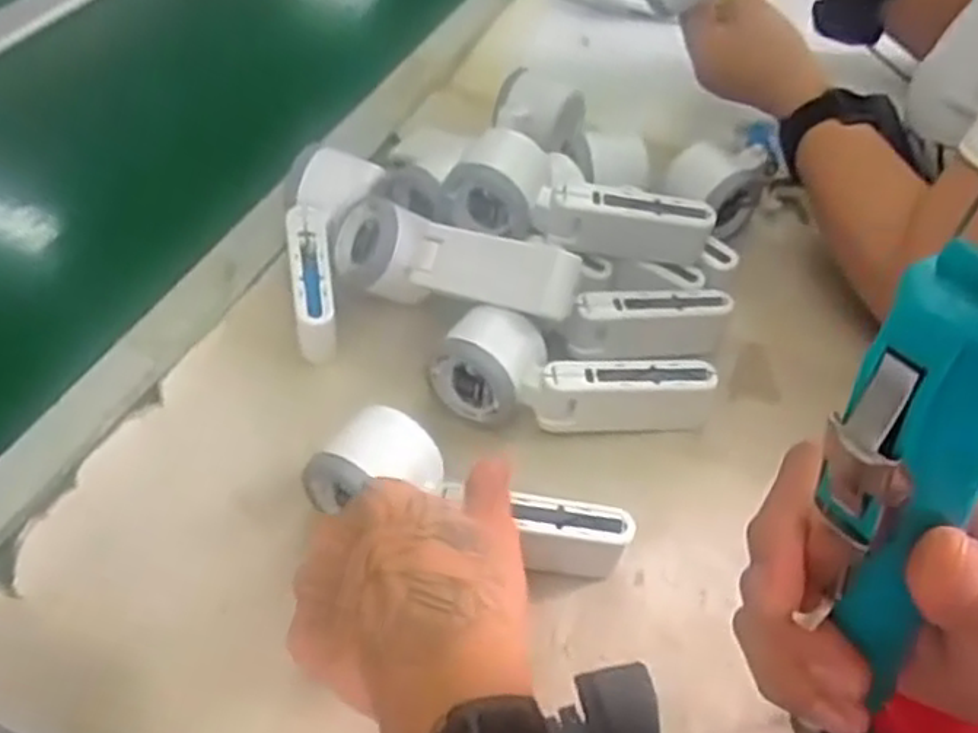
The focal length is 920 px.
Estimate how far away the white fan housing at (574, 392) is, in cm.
54.3
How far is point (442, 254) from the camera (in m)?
0.54
